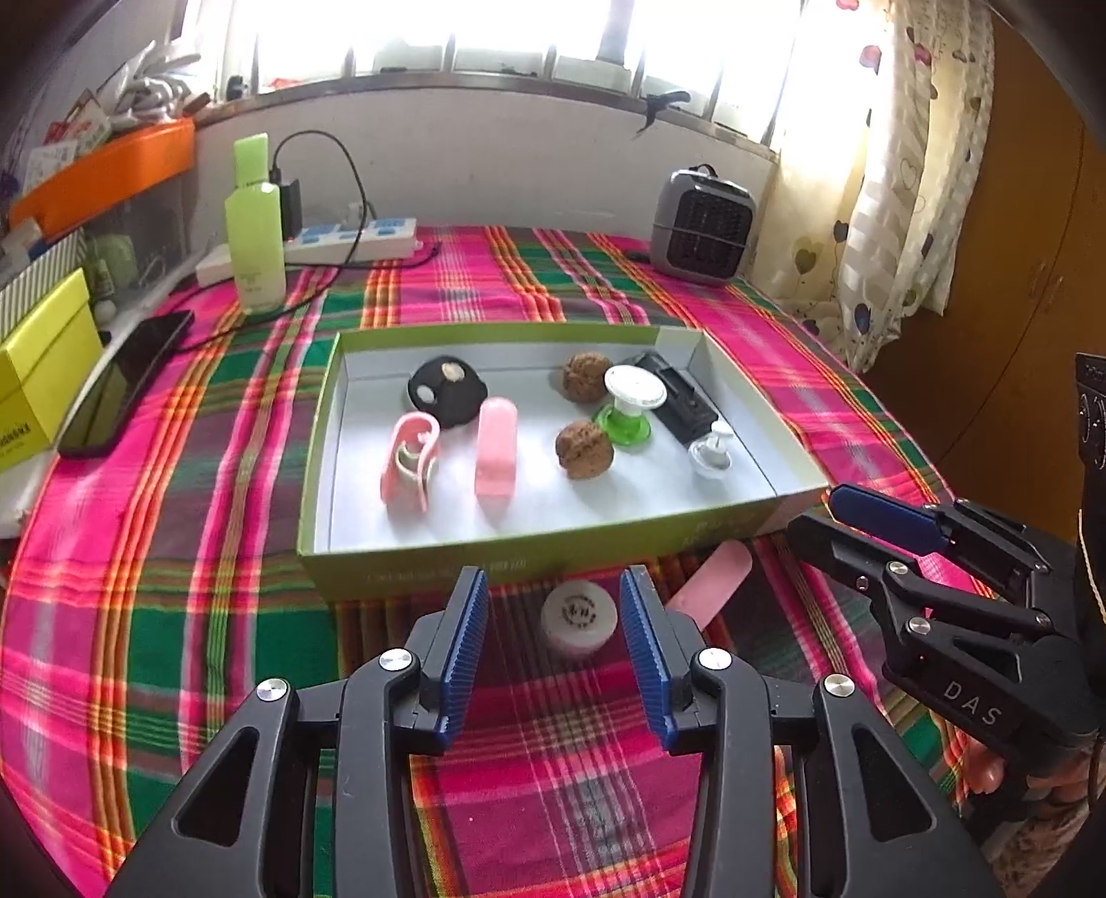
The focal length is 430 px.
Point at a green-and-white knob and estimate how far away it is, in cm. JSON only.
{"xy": [631, 408], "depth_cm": 22.0}
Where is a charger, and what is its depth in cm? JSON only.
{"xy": [290, 207], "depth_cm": 31.2}
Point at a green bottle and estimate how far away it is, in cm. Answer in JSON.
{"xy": [256, 228], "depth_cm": 23.2}
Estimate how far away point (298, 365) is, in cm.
23.8
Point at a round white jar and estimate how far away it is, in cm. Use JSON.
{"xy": [579, 617], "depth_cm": 14.4}
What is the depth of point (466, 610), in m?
0.098
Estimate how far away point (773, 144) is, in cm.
52.6
